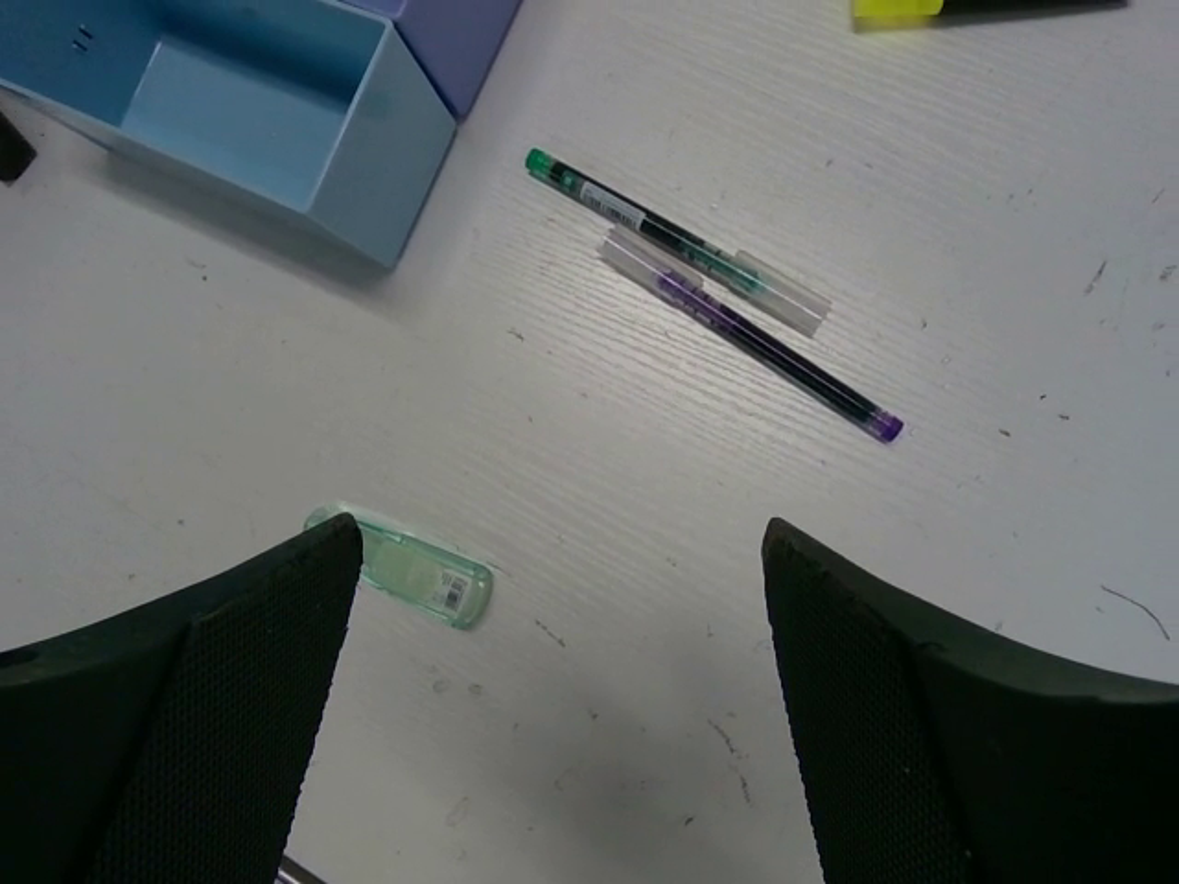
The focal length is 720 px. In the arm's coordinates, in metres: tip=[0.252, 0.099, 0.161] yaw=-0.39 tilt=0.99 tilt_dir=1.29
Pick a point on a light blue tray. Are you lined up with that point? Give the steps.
Light blue tray: pixel (297, 102)
Going straight down, the gripper lands at: (632, 527)
Error right in the picture ≈ -0.154 m
Error up in the picture ≈ 0.192 m
Picture right, in the arm's axes = (cos(yaw), sin(yaw)) = (cos(-0.39), sin(-0.39)) = (0.925, -0.380)
Picture up, in the arm's axes = (-sin(yaw), cos(yaw)) = (0.380, 0.925)
Move = error right × picture right + error up × picture up = -0.154 × (0.925, -0.380) + 0.192 × (0.380, 0.925) = (-0.069, 0.236) m
New position = tip + move = (0.252, 0.099) + (-0.069, 0.236) = (0.183, 0.335) m
Length of the move = √((-0.069)² + 0.236²) = 0.246 m
Lined up (within 0.02 m)? 0.246 ≥ 0.02, so no
